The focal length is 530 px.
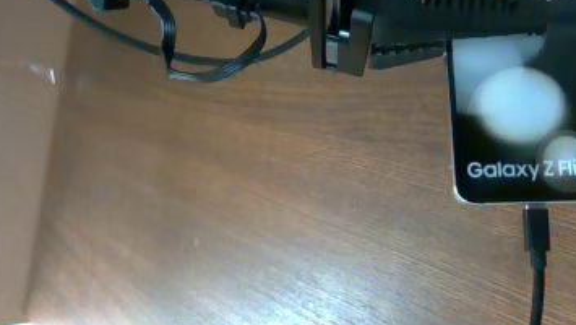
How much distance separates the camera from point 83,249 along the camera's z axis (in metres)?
0.721

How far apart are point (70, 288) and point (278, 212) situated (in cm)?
45.0

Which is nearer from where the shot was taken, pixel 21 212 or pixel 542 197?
pixel 542 197

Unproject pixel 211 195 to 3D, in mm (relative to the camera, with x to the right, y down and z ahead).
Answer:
(-68, 30, 493)

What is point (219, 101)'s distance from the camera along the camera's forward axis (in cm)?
50.0

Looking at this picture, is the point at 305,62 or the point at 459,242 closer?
the point at 459,242

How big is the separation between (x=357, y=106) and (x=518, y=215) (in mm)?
139

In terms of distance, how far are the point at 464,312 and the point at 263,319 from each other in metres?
0.183

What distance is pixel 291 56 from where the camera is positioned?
42.4 centimetres

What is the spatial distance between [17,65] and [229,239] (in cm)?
53.4

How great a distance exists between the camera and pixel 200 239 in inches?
19.68

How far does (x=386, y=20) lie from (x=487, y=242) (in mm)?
138

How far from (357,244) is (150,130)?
33.7 cm

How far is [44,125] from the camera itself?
0.850m

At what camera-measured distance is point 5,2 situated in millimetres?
794

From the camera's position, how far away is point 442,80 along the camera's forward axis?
0.308 meters

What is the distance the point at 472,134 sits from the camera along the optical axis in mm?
221

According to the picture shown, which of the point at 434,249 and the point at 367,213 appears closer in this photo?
the point at 434,249

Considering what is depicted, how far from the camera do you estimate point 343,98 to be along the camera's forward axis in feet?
1.226

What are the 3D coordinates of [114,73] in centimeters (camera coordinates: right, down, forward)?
(-22.0, -11.4, 70.6)

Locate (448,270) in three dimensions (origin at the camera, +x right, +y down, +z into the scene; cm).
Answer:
(9.2, 6.2, 29.2)

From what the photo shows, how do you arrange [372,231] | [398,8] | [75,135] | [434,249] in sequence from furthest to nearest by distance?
[75,135] → [372,231] → [434,249] → [398,8]

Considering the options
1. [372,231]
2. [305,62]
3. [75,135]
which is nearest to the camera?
[372,231]
